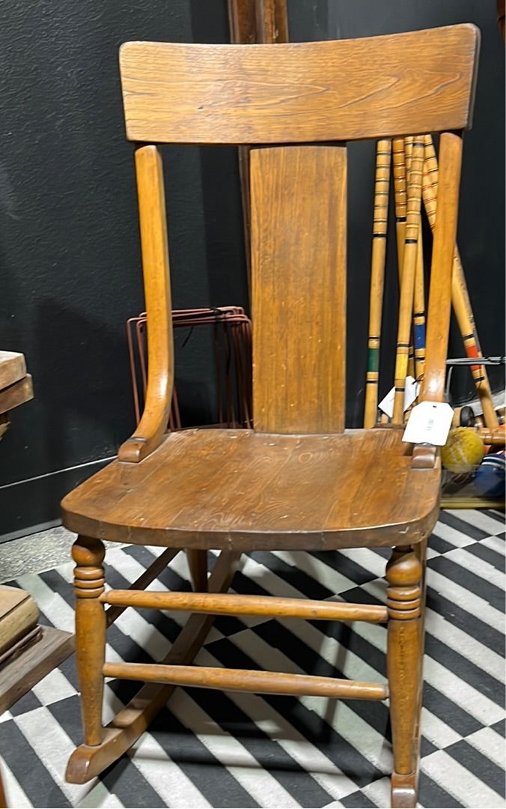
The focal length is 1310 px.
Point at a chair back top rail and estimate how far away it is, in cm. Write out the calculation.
Position in the image: (299, 89)
Opposite edges: (124, 99), (474, 79)
Apparent size = √((474 − 124)² + (99 − 79)²) = 351 px
Real size ≈ 43.3 cm
Depth = focal length × real size / apparent size = 1310 × 43.3 / 351 = 161.6 cm
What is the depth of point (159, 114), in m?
1.630
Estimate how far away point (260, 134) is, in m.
1.637
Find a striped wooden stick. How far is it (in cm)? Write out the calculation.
Position in the image: (458, 291)
Opposite edges: (424, 140), (492, 426)
Apparent size = √((492 − 424)² + (426 − 140)²) = 294 px
Real size ≈ 51.0 cm
Depth = focal length × real size / apparent size = 1310 × 51.0 / 294 = 227.2 cm
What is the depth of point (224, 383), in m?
2.288
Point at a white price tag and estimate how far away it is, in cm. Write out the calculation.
Position in the image: (428, 424)
Opposite edges: (403, 440), (451, 407)
Apparent size = √((451 − 403)² + (440 − 407)²) = 58 px
Real size ≈ 6.8 cm
Depth = focal length × real size / apparent size = 1310 × 6.8 / 58 = 153.6 cm
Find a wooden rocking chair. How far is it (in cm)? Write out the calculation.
Position in the image: (290, 353)
Opposite edges: (227, 688), (323, 42)
Apparent size = √((323 − 227)² + (688 − 42)²) = 653 px
Real size ≈ 79.3 cm
Depth = focal length × real size / apparent size = 1310 × 79.3 / 653 = 159.1 cm
